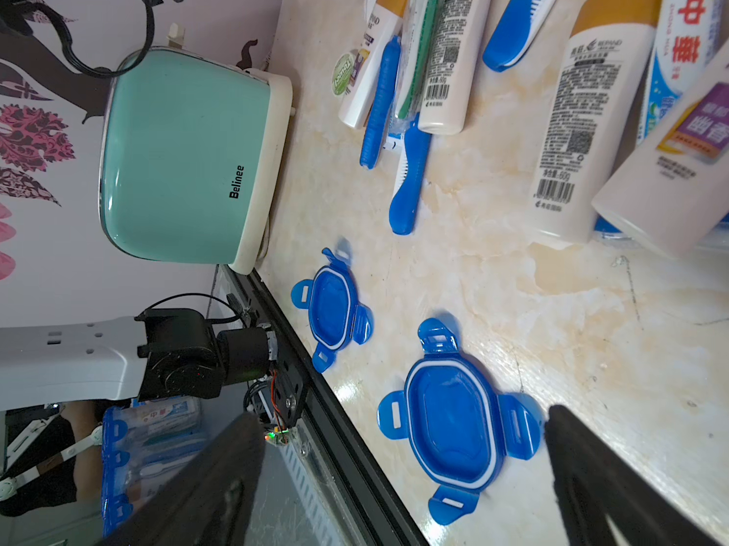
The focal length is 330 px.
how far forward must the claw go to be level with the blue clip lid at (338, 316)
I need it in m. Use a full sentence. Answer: Looking down the gripper's axis, the fingertips are behind the blue clip lid at (338, 316) by 0.219 m.
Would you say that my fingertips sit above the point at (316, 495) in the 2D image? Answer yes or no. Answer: Yes.
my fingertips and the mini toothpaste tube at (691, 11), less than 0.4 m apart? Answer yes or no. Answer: Yes.
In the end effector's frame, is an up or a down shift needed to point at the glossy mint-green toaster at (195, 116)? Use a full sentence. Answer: For pointing at the glossy mint-green toaster at (195, 116), the required vertical shift in the tool frame is up.
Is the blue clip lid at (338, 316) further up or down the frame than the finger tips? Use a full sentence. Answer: In the frame, the blue clip lid at (338, 316) appears further up.
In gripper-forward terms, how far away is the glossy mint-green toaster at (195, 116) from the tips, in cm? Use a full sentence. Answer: For the fingertips to be even with the glossy mint-green toaster at (195, 116), the arm must advance 34.5 cm.
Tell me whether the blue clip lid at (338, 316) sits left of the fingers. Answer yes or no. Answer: Yes.
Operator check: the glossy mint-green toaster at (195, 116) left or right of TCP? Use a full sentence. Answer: The glossy mint-green toaster at (195, 116) is positioned to the gripper's left.
